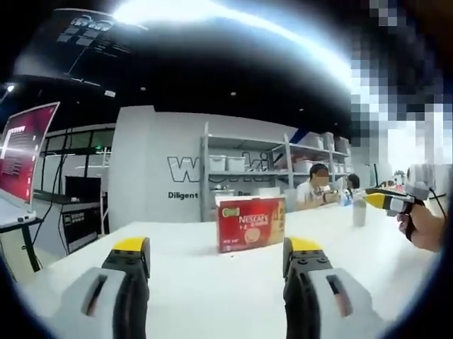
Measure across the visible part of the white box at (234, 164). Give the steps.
Physical size ≈ 29.1 cm
Edges: (226, 164), (245, 164)
Apparent size = 245 − 226 = 19 px
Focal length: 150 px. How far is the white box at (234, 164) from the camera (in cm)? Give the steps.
Depth = focal length × physical size / apparent size = 150 × 29.1 / 19 = 229.7 cm
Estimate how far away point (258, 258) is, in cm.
35.8
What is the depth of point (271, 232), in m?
0.46
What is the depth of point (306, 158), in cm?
332.0
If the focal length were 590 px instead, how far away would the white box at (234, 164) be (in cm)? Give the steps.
Depth = focal length × physical size / apparent size = 590 × 29.1 / 19 = 903.6 cm
